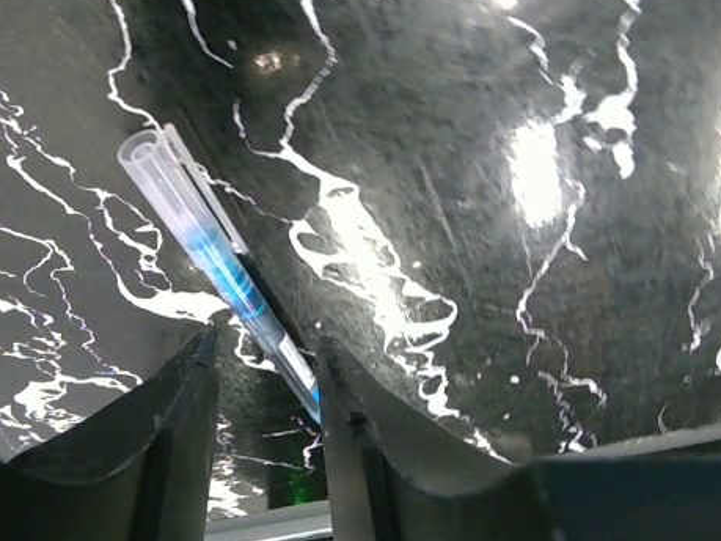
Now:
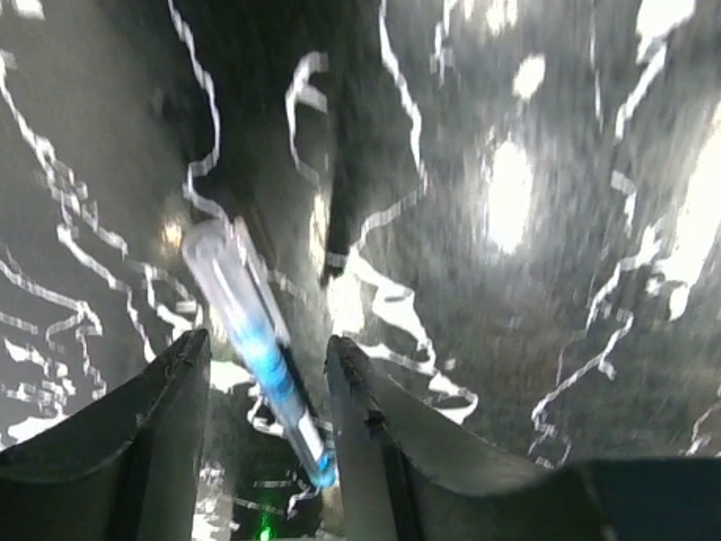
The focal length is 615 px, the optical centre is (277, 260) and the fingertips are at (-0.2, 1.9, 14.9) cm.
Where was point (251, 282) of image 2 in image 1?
[192, 188]
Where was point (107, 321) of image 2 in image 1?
[76, 257]
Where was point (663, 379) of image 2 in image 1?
[638, 256]
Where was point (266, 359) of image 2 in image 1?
[227, 270]
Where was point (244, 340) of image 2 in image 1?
[199, 250]
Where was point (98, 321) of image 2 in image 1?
[68, 259]
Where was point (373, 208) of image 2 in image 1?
[291, 92]
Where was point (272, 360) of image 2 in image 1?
[234, 272]
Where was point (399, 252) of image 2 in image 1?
[328, 136]
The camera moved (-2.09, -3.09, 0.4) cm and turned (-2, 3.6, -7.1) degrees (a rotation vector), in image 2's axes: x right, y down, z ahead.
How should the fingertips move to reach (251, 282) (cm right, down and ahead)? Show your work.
In image 1: (192, 188)
Lens distortion: small
Without the rotation = (192, 188) rotated by (2, -3.6, 7.1) degrees = (163, 153)
Shift in y = 153 − 282 = -129 px
Pixels from centre = 153 − 260 = -107 px
Depth = (focal length × move down − pixels from centre × move ahead) / shift = (615 × (-3.09) − (-107) × 0.4) / (-129) = (-1900.35 − (-42.8)) / (-129) = -1857.55 / (-129) = 14.4 cm
Right of the camera = (x − centre x) × depth / focal length = (251 − 277) × 14.4 / 615 = -0.6 cm
Down from the camera = (y − centre y) × depth / focal length = (282 − 260) × 14.4 / 615 = 0.5 cm
Offset = (right, down, depth) − fingertips = (-0.6, 0.5, 14.4) − (-0.2, 1.9, 14.9) = (-0.4, -1.4, -0.5) cm
If I closed now, would that point be between the fingertips? maybe
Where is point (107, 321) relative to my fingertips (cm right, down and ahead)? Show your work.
In image 1: (76, 257)
Lens distortion: small
Without the rotation = (76, 257) rotated by (2, -3.6, 7.1) degrees = (35, 207)
Shift in y = 207 − 321 = -114 px
Pixels from centre = 207 − 260 = -53 px
Depth = (focal length × move down − pixels from centre × move ahead) / shift = (615 × (-3.09) − (-53) × 0.4) / (-114) = (-1900.35 − (-21.2)) / (-114) = -1879.15 / (-114) = 16.5 cm
Right of the camera = (x − centre x) × depth / focal length = (107 − 277) × 16.5 / 615 = -4.6 cm
Down from the camera = (y − centre y) × depth / focal length = (321 − 260) × 16.5 / 615 = 1.6 cm
Offset = (right, down, depth) − fingertips = (-4.6, 1.6, 16.5) − (-0.2, 1.9, 14.9) = (-4.4, -0.3, 1.6) cm
If I closed now, would that point be between the fingertips? maybe
